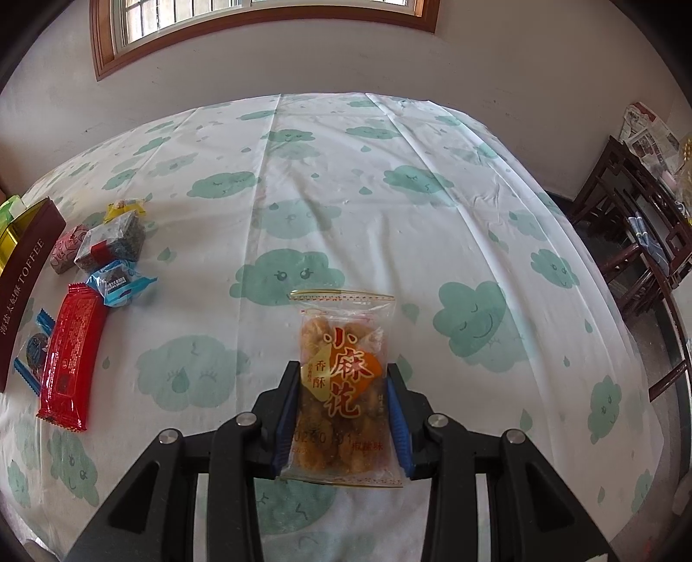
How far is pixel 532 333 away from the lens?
148 mm

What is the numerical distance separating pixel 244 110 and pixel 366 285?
406mm

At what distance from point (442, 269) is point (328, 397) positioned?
11.8cm

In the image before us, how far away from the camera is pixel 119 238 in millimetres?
140

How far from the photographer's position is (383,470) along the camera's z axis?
0.09m

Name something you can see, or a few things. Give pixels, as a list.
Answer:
- red bar [71, 350]
- clear fried twist pack [343, 380]

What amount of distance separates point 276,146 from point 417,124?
227 mm

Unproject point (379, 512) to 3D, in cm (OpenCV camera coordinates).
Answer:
(1.8, 9.8, 9.2)

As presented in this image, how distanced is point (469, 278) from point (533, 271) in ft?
0.24

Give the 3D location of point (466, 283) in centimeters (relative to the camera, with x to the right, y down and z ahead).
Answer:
(8.6, -1.1, 16.7)

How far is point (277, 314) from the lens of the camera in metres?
0.15

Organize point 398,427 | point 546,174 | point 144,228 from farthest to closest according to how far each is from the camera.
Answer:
point 546,174
point 144,228
point 398,427

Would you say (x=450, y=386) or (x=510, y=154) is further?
(x=510, y=154)

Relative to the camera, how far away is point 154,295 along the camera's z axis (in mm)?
147

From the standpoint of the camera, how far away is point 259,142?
10.47 inches

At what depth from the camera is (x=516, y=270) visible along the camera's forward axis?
0.18 meters

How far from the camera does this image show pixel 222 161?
240mm

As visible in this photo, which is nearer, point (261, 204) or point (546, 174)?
point (261, 204)
